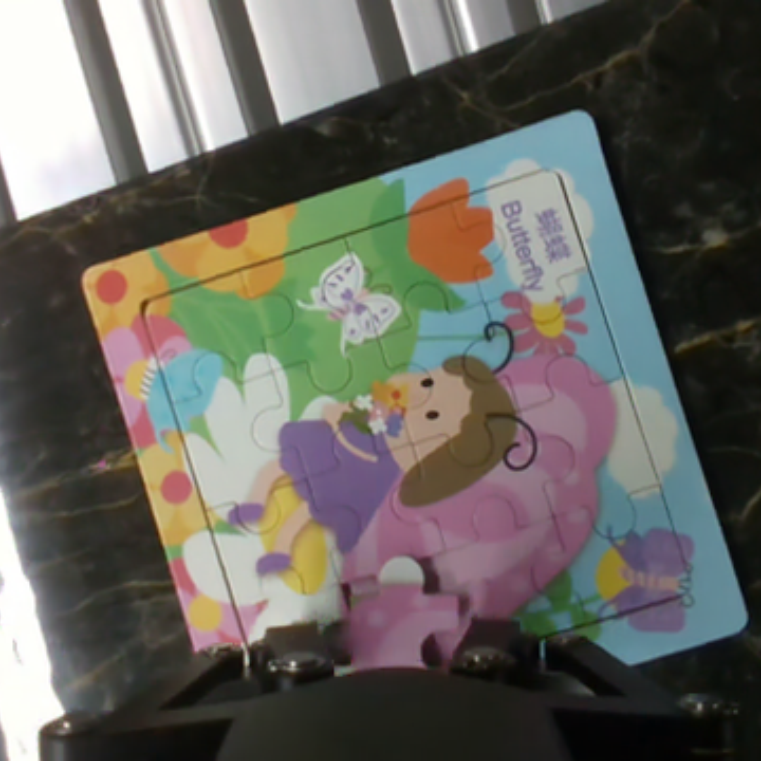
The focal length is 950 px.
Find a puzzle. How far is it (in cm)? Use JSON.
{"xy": [385, 356], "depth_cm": 26.4}
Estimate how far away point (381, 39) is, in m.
0.271
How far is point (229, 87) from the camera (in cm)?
27.3
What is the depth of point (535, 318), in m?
0.262
